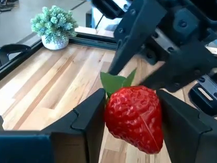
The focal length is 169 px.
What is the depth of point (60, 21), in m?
0.537
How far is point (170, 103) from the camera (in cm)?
8.4
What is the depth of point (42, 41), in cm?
59.8
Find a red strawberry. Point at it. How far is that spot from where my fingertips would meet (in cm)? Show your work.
Where the fingertips would meet: at (131, 99), depth ≈ 11.0 cm
Red strawberry: at (135, 115), depth ≈ 8.1 cm
Forward = object depth - fingertip depth = 8.1 - 11.0 = -2.9 cm
Right of the fingertips ≈ -0.1 cm
Down from the fingertips ≈ 0.3 cm
Total distance = sqrt(forward^2 + right^2 + down^2) = sqrt((-2.9)^2 + (-0.1)^2 + 0.3^2) = 2.9 cm
